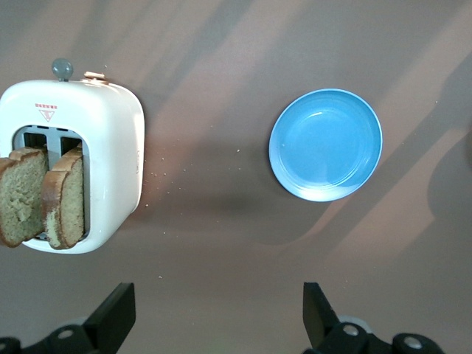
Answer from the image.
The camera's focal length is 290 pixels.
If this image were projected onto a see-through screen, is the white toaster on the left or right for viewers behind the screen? right
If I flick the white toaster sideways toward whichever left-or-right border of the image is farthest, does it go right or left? right
